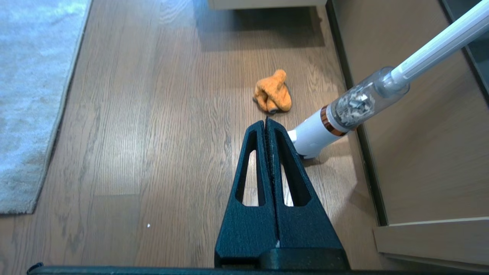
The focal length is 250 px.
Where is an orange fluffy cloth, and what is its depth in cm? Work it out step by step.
Pixel: (270, 96)
Edges: (267, 77), (275, 112)
Span in pixels = √((275 - 267)² + (112 - 77)²) = 36 px
Real span ≈ 10.5 cm
Depth = focal length × real span / span in pixels = 250 × 10.5 / 36 = 72.9 cm
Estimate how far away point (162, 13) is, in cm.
93.5
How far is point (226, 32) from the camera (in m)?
0.898
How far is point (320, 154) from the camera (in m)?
0.719
